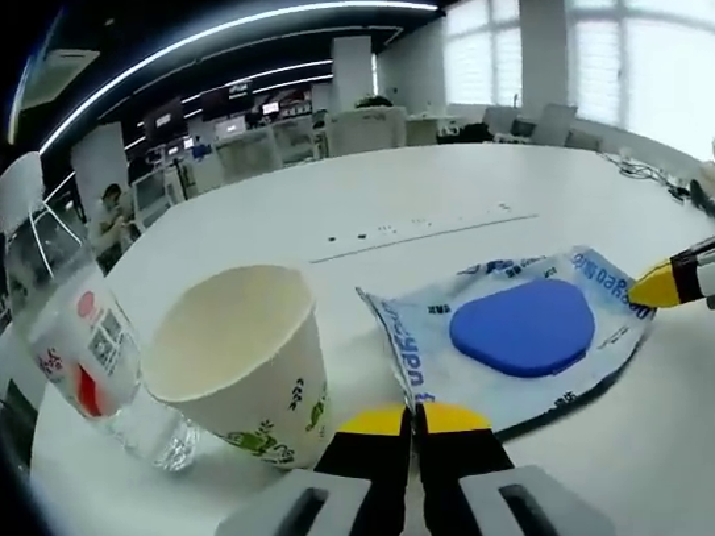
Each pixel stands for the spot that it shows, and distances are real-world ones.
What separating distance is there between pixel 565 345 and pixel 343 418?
5.31 inches

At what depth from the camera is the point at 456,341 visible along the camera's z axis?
15.2 cm

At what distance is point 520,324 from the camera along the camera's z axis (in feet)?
0.488

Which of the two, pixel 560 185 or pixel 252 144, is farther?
pixel 252 144

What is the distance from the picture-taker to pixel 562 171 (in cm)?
51.6

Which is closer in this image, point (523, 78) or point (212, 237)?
point (212, 237)

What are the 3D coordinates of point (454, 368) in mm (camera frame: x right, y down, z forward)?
(53, 55, 140)

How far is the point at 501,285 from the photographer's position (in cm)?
19.3

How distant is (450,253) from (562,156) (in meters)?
0.833

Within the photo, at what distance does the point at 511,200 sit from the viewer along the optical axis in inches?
14.00

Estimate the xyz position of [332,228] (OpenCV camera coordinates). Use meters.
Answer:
(-0.031, -0.048, 0.337)

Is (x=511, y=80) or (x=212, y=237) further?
(x=511, y=80)

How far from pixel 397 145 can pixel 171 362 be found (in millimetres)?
1872

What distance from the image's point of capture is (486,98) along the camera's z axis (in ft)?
9.334

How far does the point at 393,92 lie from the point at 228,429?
6.480m

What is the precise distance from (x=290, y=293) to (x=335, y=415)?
7.6cm

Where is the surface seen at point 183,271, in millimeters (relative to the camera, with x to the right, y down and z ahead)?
(-231, 1, 316)

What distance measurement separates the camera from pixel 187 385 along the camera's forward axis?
90 mm

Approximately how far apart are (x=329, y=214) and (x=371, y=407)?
0.959ft

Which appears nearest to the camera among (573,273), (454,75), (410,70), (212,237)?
(573,273)

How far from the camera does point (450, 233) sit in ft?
0.942

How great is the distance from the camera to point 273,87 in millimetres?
4964

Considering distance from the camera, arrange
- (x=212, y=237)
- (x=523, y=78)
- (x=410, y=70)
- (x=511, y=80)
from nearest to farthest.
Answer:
(x=212, y=237)
(x=523, y=78)
(x=511, y=80)
(x=410, y=70)
